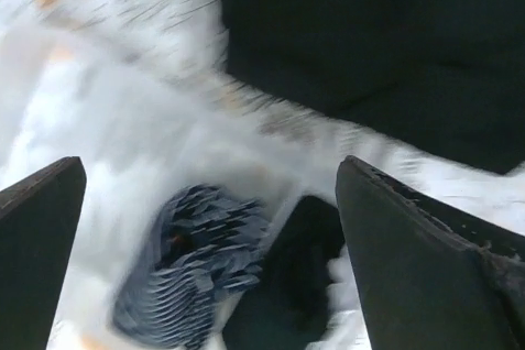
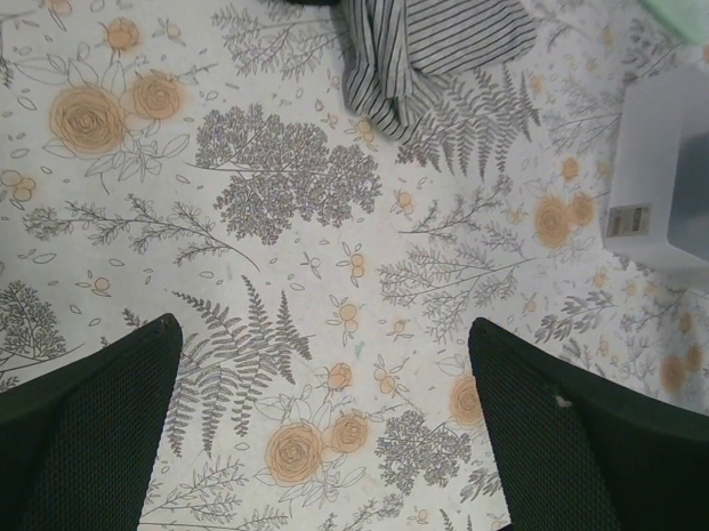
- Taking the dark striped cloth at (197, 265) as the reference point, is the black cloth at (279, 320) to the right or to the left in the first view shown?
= right
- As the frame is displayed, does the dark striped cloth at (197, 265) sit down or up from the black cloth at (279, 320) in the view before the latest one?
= up
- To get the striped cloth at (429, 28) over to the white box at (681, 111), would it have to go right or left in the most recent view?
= right
